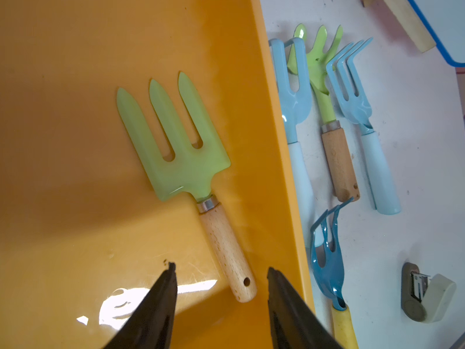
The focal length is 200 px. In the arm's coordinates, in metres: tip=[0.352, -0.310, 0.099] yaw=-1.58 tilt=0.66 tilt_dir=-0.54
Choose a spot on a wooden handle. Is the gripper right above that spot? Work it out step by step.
Wooden handle: at (214, 220)
Spot straight below the gripper: (185, 241)
Offset right in the picture ~ 0.020 m
Offset up in the picture ~ 0.018 m
Picture right, in the arm's axes = (cos(yaw), sin(yaw)) = (cos(-1.58), sin(-1.58)) = (-0.009, -1.000)
Picture up, in the arm's axes = (-sin(yaw), cos(yaw)) = (1.000, -0.009)
Move = offset right * picture right + offset up * picture up = 0.020 * (-0.009, -1.000) + 0.018 * (1.000, -0.009) = (0.018, -0.020) m
Target = tip + move = (0.352, -0.310) + (0.018, -0.020) = (0.370, -0.330) m
Length of the move = sqrt(0.018**2 + (-0.020)**2) = 0.027 m
Lined up (within 0.02 m)? 0.027 >= 0.02, so no
